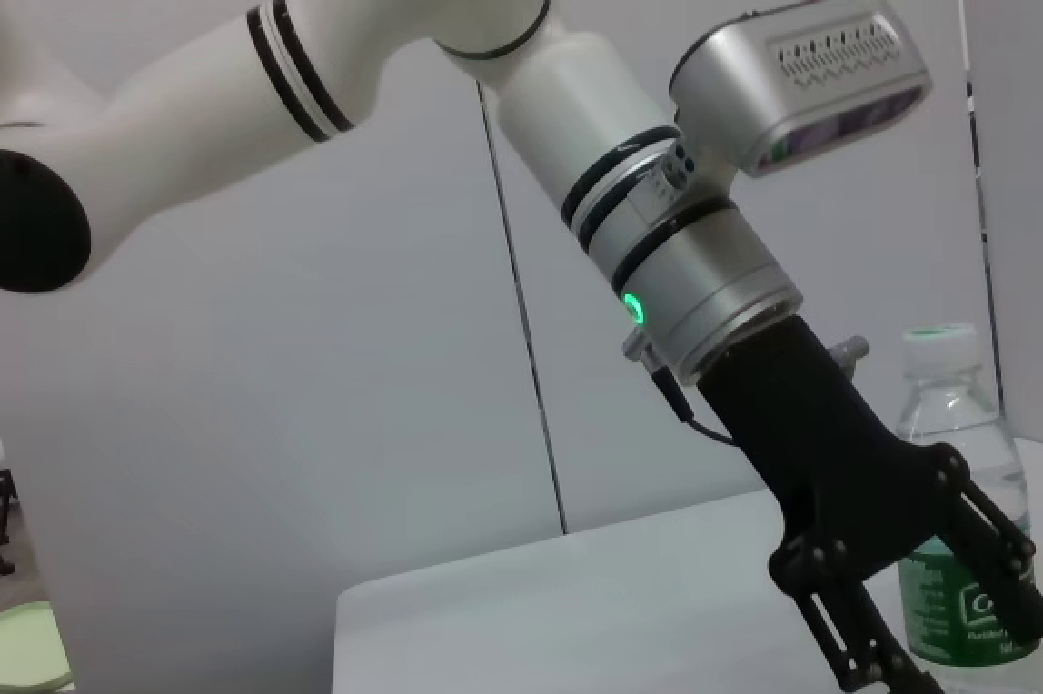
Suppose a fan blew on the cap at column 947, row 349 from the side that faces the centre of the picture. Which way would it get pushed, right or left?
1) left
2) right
2)
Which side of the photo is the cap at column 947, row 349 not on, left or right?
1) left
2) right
1)
